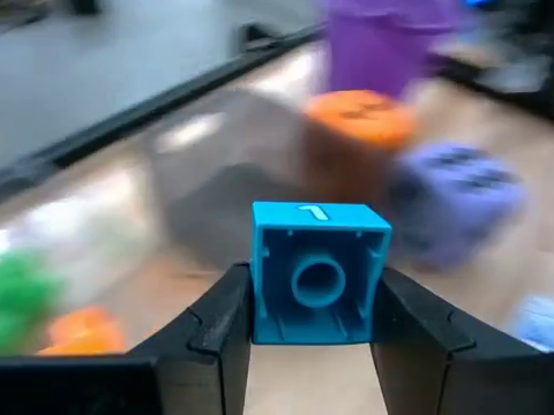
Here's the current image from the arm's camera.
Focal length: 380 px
camera depth of the point at x=54, y=146: 35 cm
camera depth of the blue brick near x=320, y=271: 10 cm
camera depth of the point at x=59, y=25: 280 cm
camera depth of the point at x=507, y=165: 45 cm
camera depth of the point at x=7, y=59: 239 cm
camera depth of the point at x=278, y=259: 9 cm
Euclidean the point at x=507, y=165–the blue brick near x=320, y=271: 45 cm
